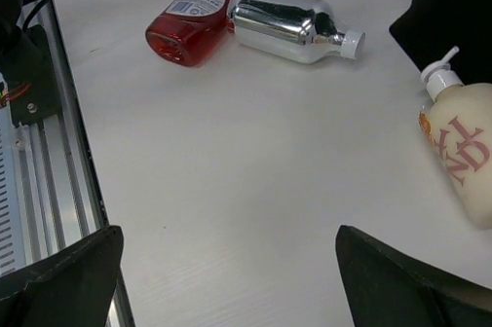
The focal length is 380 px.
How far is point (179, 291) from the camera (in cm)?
37.7
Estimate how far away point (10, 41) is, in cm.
50.0
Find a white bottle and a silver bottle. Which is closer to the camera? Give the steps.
White bottle: pixel (484, 140), depth: about 31.1 cm
Silver bottle: pixel (293, 26), depth: about 44.2 cm
Comparison: 31.1 < 44.2
Closer: white bottle
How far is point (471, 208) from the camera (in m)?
0.326
